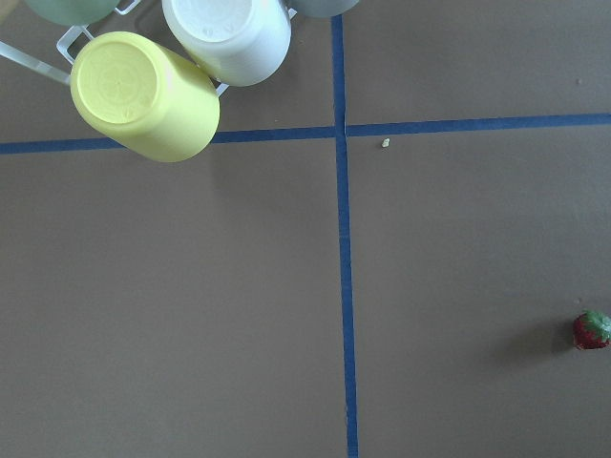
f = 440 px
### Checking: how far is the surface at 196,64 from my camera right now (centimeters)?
29.6 cm

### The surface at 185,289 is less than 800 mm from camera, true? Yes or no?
yes

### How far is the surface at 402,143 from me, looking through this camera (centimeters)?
38.9 cm

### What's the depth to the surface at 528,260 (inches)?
15.5 in

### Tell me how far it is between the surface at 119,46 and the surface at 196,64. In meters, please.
0.068 m

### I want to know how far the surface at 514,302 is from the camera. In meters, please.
0.396 m

